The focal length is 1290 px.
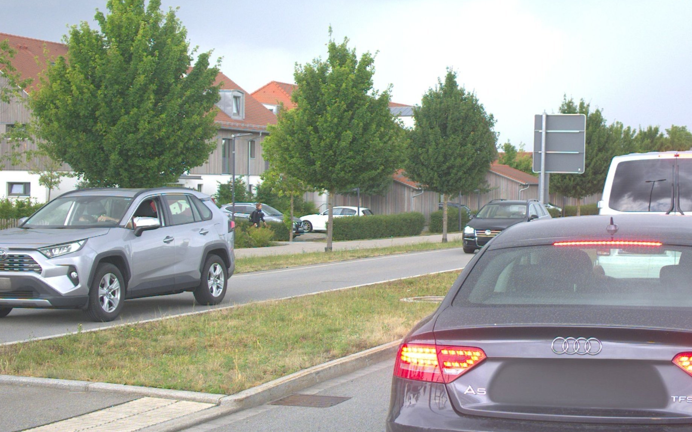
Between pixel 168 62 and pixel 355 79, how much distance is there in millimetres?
11328

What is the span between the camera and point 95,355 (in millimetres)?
11693

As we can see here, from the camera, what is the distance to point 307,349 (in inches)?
473

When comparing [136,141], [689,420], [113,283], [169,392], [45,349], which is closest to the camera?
[689,420]

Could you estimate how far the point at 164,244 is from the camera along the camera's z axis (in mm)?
16382

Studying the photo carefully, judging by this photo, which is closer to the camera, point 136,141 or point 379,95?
point 136,141

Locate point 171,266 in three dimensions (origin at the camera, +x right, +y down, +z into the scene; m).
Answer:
(-2.26, 0.65, 16.64)

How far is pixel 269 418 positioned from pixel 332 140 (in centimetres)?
3158

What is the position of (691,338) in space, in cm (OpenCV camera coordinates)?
(128, 45, 475)

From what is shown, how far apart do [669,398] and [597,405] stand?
30 cm

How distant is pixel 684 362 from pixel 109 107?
25760 mm

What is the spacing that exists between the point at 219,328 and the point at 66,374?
362 cm

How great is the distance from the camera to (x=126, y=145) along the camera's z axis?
29.1 metres

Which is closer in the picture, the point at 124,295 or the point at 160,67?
the point at 124,295

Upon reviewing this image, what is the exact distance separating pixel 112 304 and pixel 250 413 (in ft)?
21.5

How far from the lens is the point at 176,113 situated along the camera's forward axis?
2922 centimetres

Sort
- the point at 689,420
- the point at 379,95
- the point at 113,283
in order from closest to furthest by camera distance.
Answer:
the point at 689,420 → the point at 113,283 → the point at 379,95

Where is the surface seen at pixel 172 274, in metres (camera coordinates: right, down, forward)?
(-2.24, 0.76, 16.67)

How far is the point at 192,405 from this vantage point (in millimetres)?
9268

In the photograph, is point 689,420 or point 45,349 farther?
point 45,349

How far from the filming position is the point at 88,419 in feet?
28.7

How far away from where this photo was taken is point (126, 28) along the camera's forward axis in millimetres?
29585

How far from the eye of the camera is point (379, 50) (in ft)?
138
